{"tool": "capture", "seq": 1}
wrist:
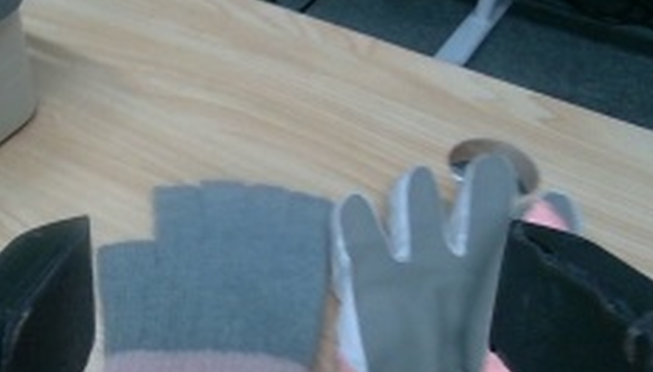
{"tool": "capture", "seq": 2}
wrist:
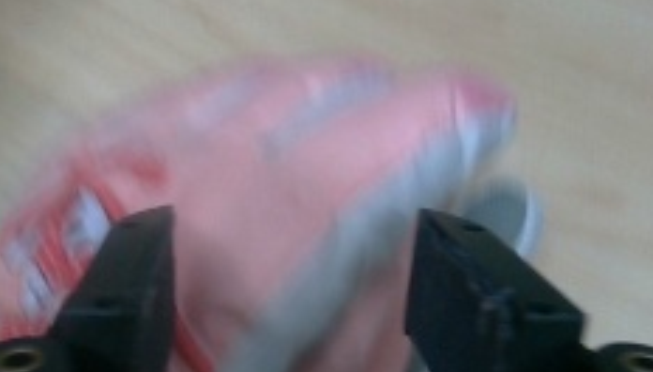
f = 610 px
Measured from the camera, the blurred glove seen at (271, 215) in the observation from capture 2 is 11.4cm away.
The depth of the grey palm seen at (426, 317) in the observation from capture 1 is 24.1cm.
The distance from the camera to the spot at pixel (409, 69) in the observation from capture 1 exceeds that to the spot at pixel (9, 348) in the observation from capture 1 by 36.7cm.
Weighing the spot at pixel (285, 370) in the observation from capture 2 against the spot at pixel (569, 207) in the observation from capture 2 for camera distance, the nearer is the spot at pixel (285, 370) in the observation from capture 2.
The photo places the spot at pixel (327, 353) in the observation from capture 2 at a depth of 10.7cm.
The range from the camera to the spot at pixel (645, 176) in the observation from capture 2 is 24.3cm.
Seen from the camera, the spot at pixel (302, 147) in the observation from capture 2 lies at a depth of 12.5cm.
